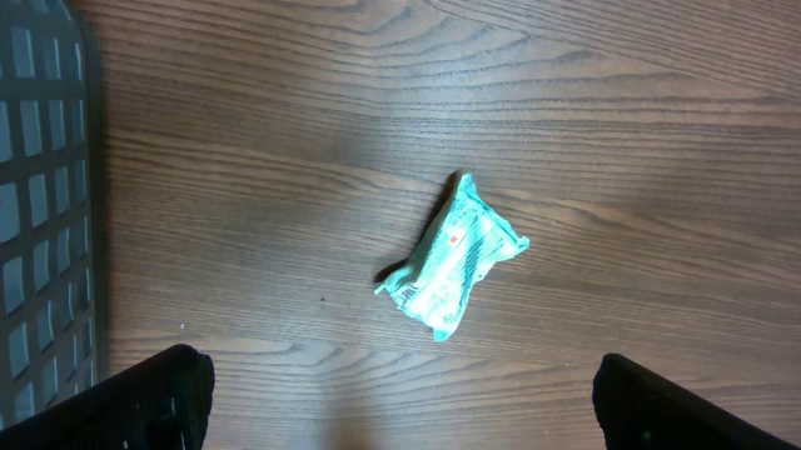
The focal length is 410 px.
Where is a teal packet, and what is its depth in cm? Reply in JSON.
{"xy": [471, 239], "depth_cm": 31.2}
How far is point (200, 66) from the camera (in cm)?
28.4
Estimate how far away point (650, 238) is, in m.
0.37
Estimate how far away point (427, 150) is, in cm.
32.1
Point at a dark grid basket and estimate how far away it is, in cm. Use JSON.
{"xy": [54, 363], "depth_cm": 23.6}
